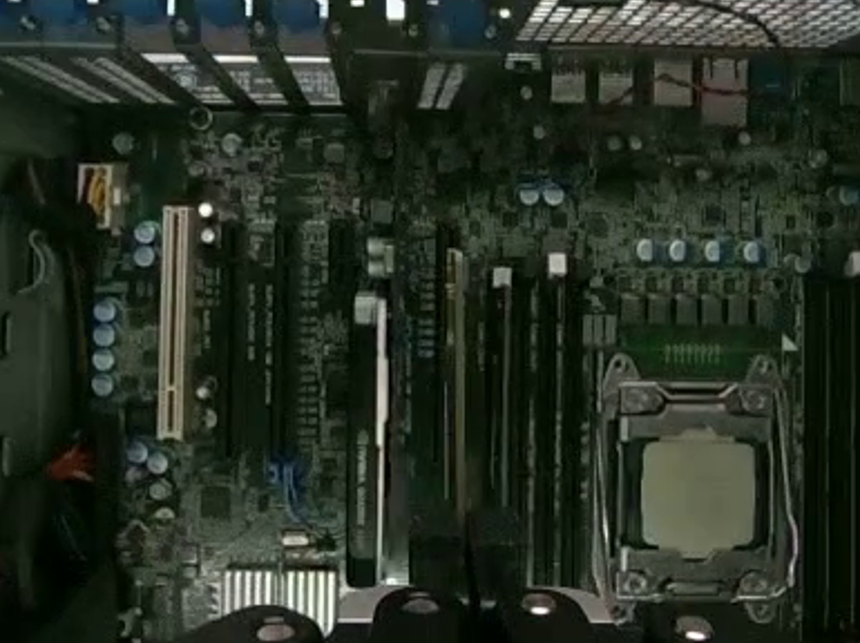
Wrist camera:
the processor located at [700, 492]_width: 4.4cm.
